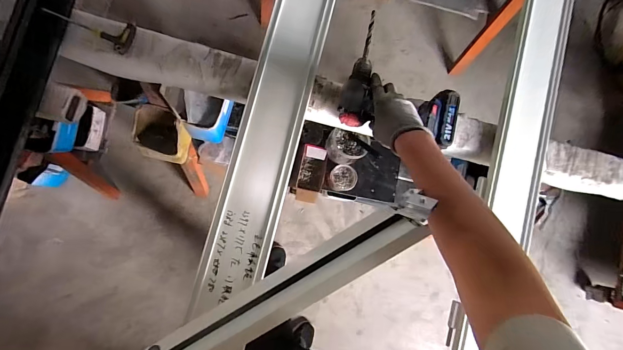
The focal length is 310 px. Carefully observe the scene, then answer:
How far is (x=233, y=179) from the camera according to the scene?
1.936 feet

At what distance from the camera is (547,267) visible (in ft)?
5.885

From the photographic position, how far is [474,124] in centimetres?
68.9

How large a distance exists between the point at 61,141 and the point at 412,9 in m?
1.650

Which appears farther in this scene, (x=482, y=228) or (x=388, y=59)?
(x=388, y=59)

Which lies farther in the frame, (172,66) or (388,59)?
(388,59)

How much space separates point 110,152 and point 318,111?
1.155 m

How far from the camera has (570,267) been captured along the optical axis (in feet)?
5.723

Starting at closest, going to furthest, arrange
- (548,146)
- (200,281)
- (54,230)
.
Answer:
(200,281) → (548,146) → (54,230)

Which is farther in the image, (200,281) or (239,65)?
(239,65)

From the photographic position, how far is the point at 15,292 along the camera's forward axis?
52.00 inches

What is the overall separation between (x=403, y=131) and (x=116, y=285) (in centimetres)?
153.7

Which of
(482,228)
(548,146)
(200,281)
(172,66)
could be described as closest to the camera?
(482,228)

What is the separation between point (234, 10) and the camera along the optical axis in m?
1.890

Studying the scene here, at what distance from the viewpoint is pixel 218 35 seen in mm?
1719

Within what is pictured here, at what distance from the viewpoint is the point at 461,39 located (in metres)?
1.633

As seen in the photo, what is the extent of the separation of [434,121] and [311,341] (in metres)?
1.234

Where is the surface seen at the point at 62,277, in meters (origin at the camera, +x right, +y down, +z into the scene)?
(-1.127, 0.463, 1.391)

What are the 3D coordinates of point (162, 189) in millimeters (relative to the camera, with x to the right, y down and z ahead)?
(-710, 68, 1465)

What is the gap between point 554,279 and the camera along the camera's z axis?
5.927 feet

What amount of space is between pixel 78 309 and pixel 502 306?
1.742 metres

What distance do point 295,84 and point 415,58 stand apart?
52.50 inches

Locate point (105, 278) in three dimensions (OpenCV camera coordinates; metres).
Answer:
(-0.963, 0.482, 1.435)
